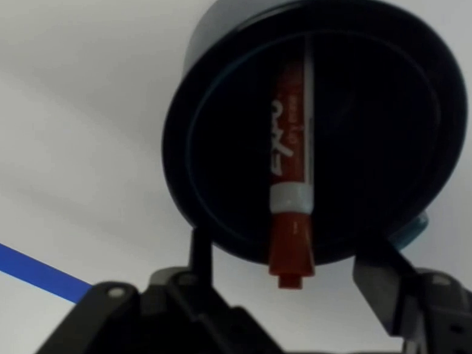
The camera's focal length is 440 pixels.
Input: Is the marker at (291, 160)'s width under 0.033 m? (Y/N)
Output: Y
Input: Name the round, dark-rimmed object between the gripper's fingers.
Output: A cup or mug
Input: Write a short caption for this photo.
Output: Gripper approaching a marker in a dark cup
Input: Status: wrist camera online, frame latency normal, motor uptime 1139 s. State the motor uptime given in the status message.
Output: 1139 s
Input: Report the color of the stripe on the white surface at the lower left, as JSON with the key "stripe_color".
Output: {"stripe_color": "blue"}
